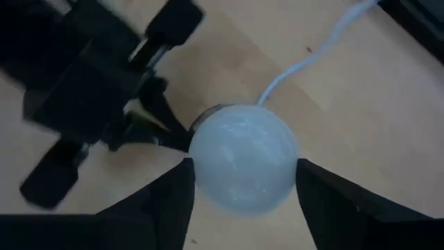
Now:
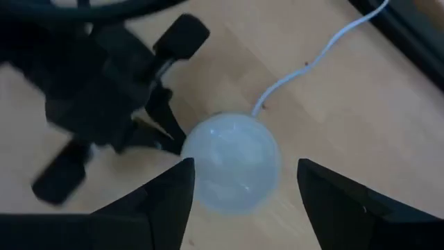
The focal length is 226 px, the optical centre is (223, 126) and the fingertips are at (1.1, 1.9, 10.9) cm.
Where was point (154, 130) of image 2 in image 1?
[150, 124]
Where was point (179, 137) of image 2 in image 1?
[178, 132]
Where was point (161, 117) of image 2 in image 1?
[154, 112]
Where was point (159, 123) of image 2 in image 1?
[155, 116]
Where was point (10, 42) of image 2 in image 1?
out of view
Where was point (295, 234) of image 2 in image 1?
[303, 235]
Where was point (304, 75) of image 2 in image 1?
[310, 64]
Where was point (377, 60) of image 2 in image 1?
[387, 45]
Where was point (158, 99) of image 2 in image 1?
[152, 90]
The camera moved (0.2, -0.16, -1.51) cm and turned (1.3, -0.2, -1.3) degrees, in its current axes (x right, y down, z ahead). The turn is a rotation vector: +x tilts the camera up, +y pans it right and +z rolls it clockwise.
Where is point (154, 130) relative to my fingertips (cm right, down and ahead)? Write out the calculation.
In image 1: (150, 124)
Lens distortion: small
Corrected for the turn = (150, 124) rotated by (-1.3, 0.2, 1.3) degrees = (151, 127)
Parallax in x = 151 - 154 = -3 px, too small to triangulate
Depth by eye ≈ 20.6 cm
Right of the camera = (x - centre x) × depth / focal length = (154 - 223) × 20.6 / 226 = -6.3 cm
Down from the camera = (y - centre y) × depth / focal length = (130 - 126) × 20.6 / 226 = 0.4 cm
Offset = (right, down, depth) - fingertips = (-6.3, 0.4, 20.6) - (1.1, 1.9, 10.9) = (-7.4, -1.5, 9.7) cm
Would closing now pinch that exact spot? no
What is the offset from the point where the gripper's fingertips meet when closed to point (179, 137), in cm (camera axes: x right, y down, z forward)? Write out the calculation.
In image 1: (178, 132)
Lens distortion: small
Corrected for the turn = (178, 132) rotated by (-1.3, 0.2, 1.3) degrees = (179, 136)
Parallax in y = 136 - 137 = -1 px, too small to triangulate
Depth by eye ≈ 21.6 cm
Right of the camera = (x - centre x) × depth / focal length = (179 - 223) × 21.6 / 226 = -4.2 cm
Down from the camera = (y - centre y) × depth / focal length = (137 - 126) × 21.6 / 226 = 1.1 cm
Offset = (right, down, depth) - fingertips = (-4.2, 1.1, 21.6) - (1.1, 1.9, 10.9) = (-5.3, -0.8, 10.7) cm
Would closing now pinch that exact spot? no
